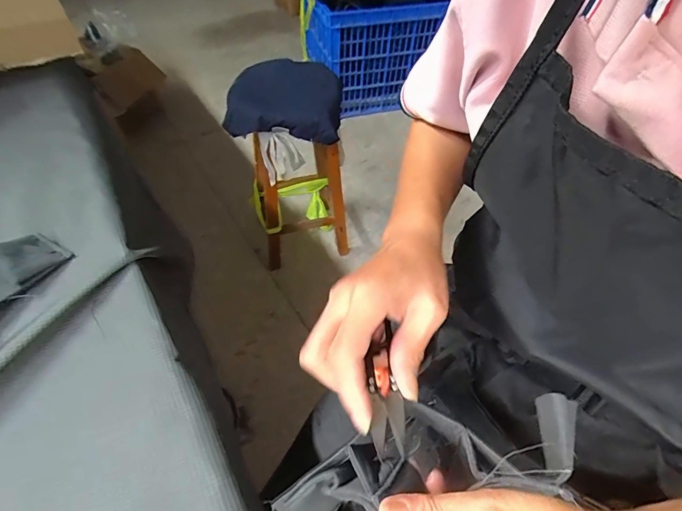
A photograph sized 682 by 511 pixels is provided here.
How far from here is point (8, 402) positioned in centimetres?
28.9

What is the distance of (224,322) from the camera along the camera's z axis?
1165mm

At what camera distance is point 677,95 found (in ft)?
0.475

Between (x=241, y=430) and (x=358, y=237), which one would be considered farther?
(x=358, y=237)

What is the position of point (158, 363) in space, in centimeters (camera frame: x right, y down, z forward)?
(-17.3, 10.3, 34.9)

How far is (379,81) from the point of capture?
174.6cm

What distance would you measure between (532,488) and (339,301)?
0.135 metres

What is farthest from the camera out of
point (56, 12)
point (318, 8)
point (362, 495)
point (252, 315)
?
point (318, 8)

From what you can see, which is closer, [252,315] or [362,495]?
[362,495]

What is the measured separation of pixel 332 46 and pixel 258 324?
1162mm

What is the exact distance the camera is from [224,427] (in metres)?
1.031

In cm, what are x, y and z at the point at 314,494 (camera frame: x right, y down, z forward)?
(-1.5, 13.5, 20.7)

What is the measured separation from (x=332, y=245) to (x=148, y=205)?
2.152 ft

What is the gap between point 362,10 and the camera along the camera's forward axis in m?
1.381

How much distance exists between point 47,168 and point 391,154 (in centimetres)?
150.2

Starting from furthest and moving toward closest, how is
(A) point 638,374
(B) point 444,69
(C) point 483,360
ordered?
(C) point 483,360, (B) point 444,69, (A) point 638,374

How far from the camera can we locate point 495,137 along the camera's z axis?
0.202 m

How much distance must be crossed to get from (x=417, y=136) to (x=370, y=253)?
1.077 m

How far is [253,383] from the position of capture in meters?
1.106

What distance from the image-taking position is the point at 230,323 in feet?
3.862

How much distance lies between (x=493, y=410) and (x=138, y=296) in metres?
0.325

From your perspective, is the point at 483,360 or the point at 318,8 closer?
the point at 483,360

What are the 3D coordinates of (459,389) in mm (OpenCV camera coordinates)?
(100, 114, 312)
